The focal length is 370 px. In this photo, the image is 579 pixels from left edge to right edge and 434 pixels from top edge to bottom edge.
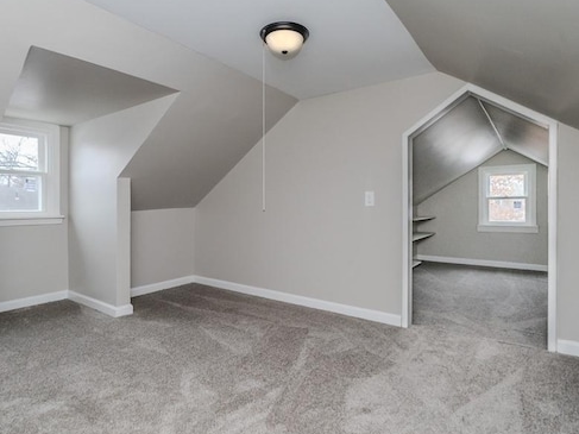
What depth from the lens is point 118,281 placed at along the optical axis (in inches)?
133

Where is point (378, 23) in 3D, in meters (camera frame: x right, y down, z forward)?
(0.50, -1.10, 2.10)

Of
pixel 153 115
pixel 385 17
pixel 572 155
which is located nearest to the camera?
pixel 385 17

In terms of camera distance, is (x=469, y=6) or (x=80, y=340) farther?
(x=80, y=340)

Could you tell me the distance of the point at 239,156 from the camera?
4.05 meters

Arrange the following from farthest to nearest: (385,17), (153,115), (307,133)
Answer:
(307,133) > (153,115) > (385,17)

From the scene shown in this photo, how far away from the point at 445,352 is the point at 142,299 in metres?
2.93

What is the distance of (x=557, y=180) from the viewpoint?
2551mm

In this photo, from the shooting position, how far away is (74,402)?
76.6 inches

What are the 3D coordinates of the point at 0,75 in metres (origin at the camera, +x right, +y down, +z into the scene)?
(-1.60, -0.78, 2.04)

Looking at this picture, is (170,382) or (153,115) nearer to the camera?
(170,382)

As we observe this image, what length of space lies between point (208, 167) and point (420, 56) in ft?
7.56

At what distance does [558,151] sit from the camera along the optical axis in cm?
254

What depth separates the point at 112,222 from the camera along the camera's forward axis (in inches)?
134

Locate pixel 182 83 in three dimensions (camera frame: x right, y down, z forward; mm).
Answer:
(-791, -986, 2740)

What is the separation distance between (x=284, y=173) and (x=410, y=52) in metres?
1.67

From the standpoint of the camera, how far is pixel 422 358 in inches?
97.9

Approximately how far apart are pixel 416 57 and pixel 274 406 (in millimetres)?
2372

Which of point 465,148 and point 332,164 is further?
point 465,148

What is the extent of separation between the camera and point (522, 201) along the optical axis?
18.8 feet

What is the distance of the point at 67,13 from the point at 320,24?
135 centimetres

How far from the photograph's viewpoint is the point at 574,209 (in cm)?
252

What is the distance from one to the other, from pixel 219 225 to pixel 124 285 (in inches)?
50.9
